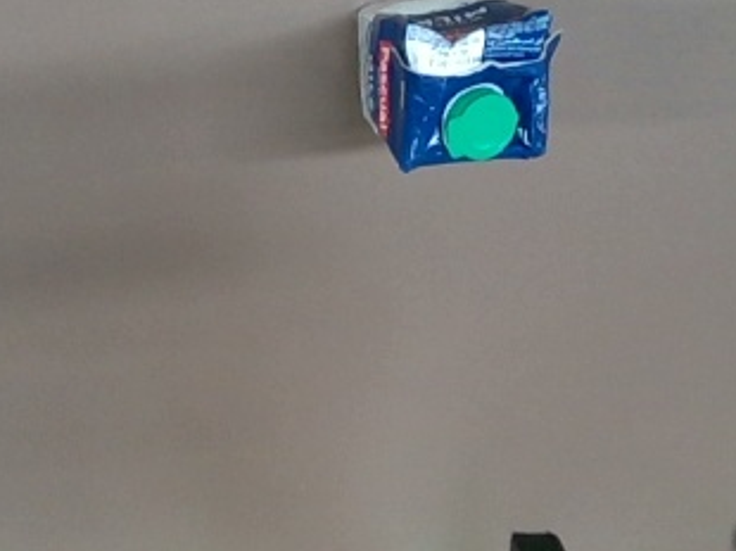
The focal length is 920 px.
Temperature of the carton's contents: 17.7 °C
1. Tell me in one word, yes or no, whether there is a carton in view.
Yes
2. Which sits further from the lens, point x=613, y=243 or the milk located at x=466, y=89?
point x=613, y=243
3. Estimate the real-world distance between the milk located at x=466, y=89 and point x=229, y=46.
0.230 m
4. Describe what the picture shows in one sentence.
A blue carton with a green cap sits near the top of a plain greyish-brown surface, with a small dark object at the bottom edge.
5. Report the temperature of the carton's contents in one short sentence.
The carton's contents are at 17.7 °C.
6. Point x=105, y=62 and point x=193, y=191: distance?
0.101 m
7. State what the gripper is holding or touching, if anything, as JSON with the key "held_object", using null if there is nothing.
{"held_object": null}
